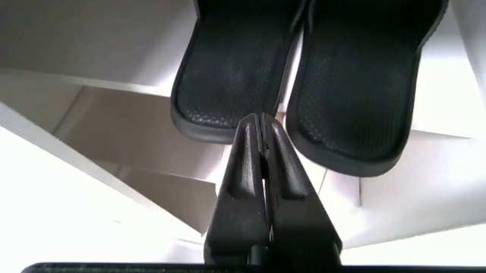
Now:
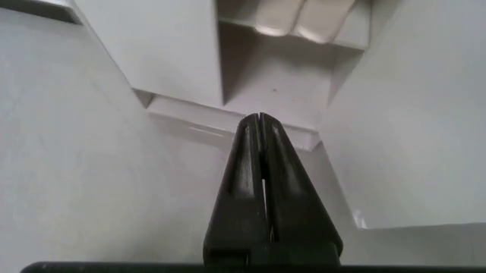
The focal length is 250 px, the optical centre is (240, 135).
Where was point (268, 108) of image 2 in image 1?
hidden
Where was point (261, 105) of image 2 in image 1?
hidden
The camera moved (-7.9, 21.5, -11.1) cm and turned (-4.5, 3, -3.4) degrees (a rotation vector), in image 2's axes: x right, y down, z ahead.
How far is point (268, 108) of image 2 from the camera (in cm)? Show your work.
Same point in image 1: hidden, so can't triangulate
Depth ~ 68.7 cm
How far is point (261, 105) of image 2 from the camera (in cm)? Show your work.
Same point in image 1: hidden, so can't triangulate
Depth ~ 69.1 cm
